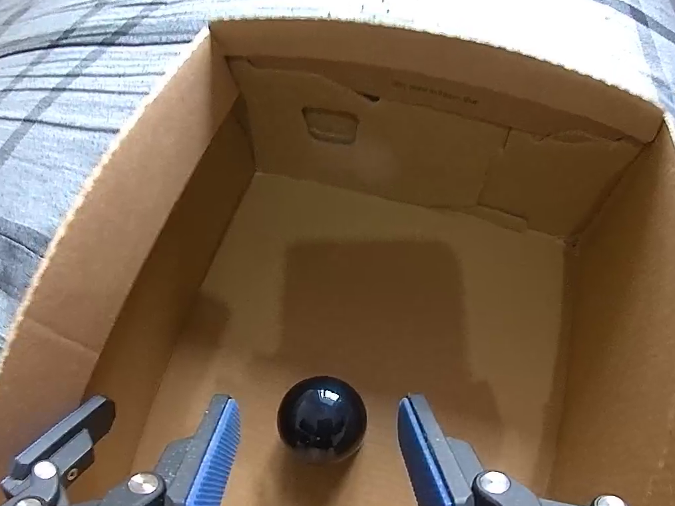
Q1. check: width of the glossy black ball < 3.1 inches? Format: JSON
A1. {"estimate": true}

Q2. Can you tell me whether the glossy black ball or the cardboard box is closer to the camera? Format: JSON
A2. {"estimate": "glossy black ball"}

